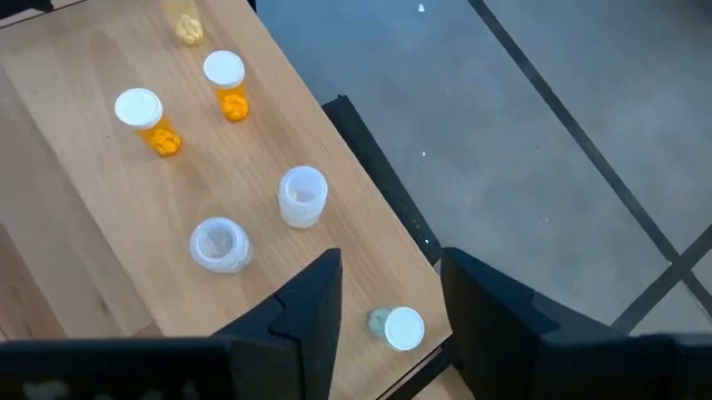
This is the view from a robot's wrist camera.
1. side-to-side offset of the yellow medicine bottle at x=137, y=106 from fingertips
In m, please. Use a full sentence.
Centering the tool tip on the yellow medicine bottle at x=137, y=106 calls for a sideways translation of 0.155 metres left.
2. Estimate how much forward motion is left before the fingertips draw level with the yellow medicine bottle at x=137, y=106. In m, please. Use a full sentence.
Only counting the approach direction, the yellow medicine bottle at x=137, y=106 is forward of the fingertip plane by 0.138 metres.
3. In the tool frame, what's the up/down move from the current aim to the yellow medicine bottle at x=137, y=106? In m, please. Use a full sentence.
In tool coordinates, the vertical delta from the gripper's pointing axis to the yellow medicine bottle at x=137, y=106 is 0.032 metres up.
